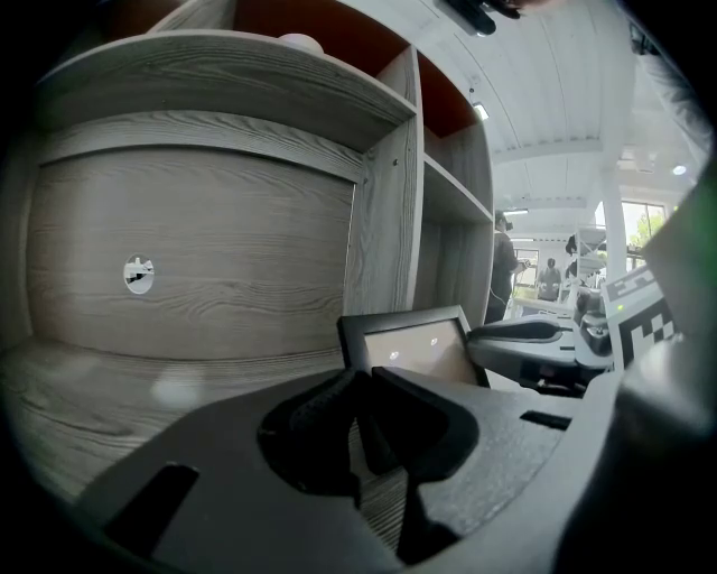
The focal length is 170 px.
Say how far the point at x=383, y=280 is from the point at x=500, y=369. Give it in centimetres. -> About 14.8cm.
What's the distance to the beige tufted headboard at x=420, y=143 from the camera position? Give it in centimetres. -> No beige tufted headboard in view.
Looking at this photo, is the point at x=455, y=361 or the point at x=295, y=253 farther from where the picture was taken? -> The point at x=295, y=253.
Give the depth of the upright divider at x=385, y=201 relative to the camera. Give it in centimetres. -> About 19.4cm.
